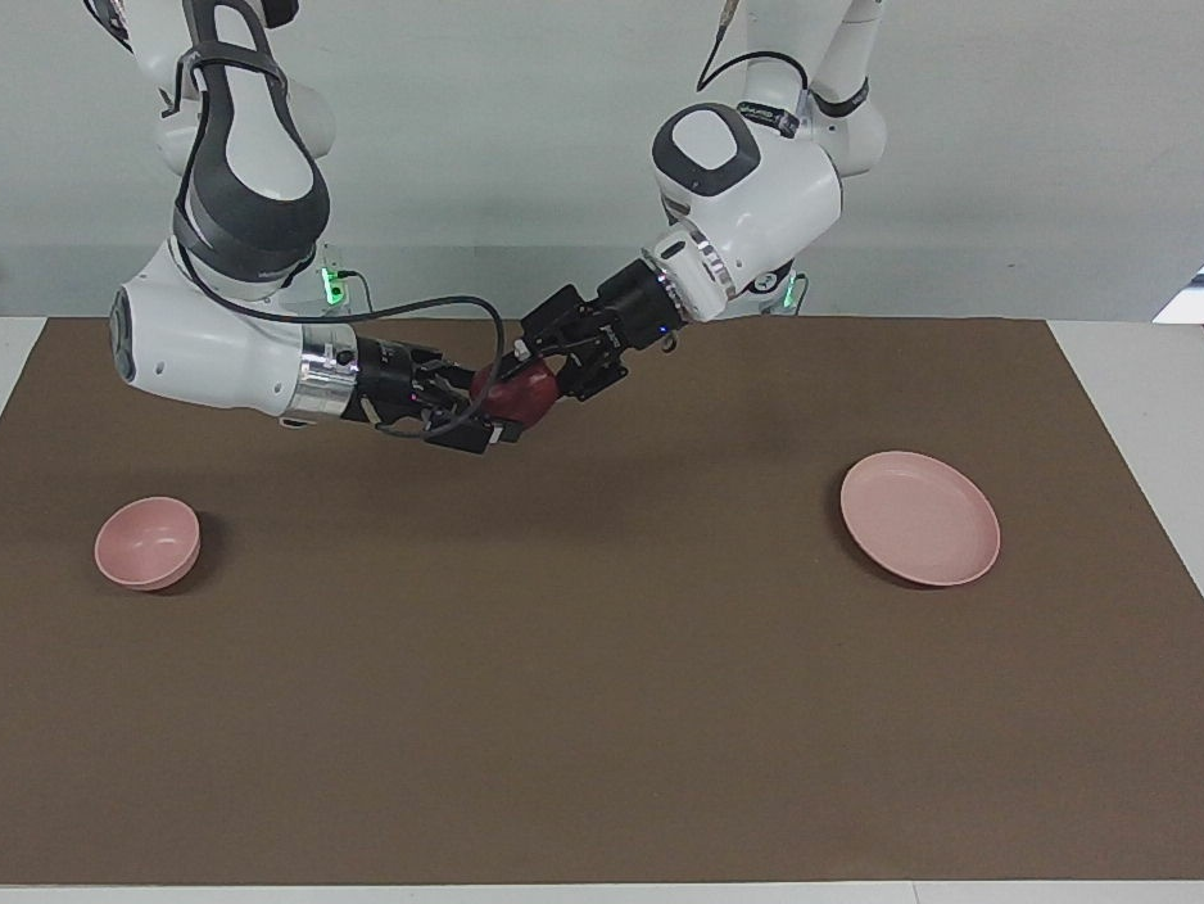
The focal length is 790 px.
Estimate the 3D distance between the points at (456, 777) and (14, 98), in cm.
161.3
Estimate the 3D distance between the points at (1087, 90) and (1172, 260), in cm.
67.0
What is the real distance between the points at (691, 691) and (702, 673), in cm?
2.6
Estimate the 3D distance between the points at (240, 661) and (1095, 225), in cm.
215.7
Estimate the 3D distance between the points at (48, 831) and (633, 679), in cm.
63.2
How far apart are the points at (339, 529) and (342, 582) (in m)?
0.076
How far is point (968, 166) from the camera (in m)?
1.763
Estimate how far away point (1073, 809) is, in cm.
82.3
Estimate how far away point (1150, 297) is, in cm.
209.7
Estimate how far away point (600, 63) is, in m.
1.557
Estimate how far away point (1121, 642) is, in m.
0.940
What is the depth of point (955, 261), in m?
1.995
